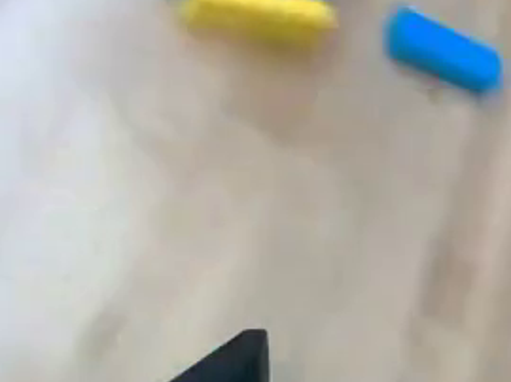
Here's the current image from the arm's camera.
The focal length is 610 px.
Query: In Hebrew reading order, which of the yellow cube near (x=277, y=14) or the blue block near (x=428, y=46) would be read first?
A) the yellow cube
B) the blue block
Result: B
Query: If a bug swapped left and right in a detector, which object would it wrongly call the left one, the blue block near (x=428, y=46) or the yellow cube near (x=277, y=14)?
A) the blue block
B) the yellow cube
Result: A
